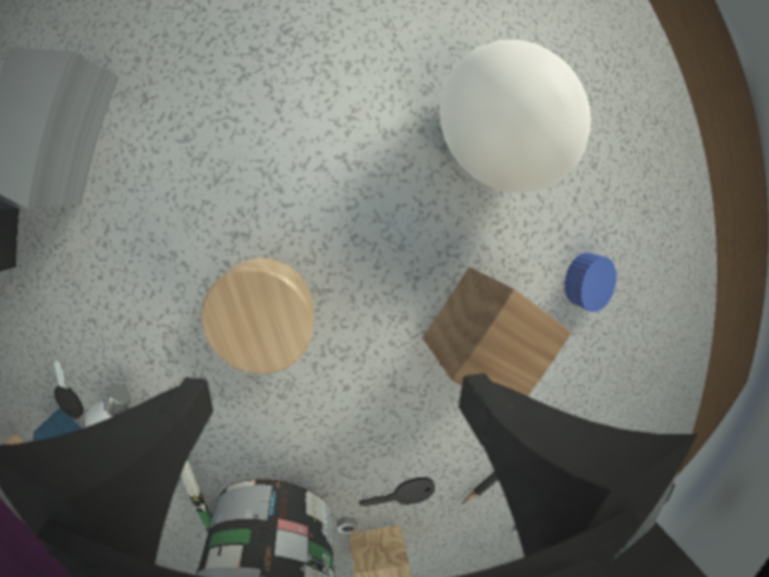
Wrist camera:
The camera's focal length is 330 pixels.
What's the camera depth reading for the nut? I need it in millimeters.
160

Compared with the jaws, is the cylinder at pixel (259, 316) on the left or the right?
left

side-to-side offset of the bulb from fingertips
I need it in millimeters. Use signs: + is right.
-116

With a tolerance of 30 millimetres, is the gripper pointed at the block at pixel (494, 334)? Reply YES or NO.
NO

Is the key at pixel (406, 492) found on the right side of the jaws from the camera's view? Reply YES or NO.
YES

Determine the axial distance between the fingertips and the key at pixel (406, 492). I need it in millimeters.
44

